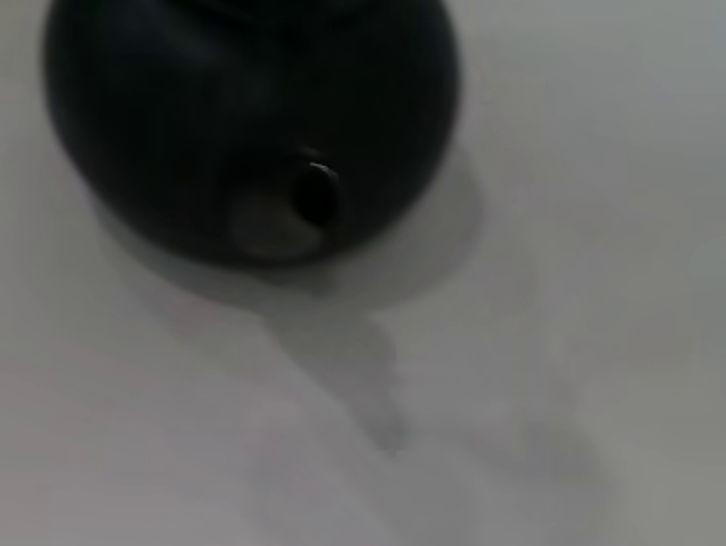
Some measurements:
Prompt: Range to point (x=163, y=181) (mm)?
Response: roughly 300 millimetres

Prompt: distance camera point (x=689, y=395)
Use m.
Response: roughly 0.340 metres

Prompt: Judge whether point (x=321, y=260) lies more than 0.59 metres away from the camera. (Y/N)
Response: N

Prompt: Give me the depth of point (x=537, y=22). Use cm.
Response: roughly 46.5 centimetres

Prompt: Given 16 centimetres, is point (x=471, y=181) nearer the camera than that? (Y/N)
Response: N

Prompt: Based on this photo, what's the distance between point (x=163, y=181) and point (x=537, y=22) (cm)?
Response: roughly 22.3 centimetres

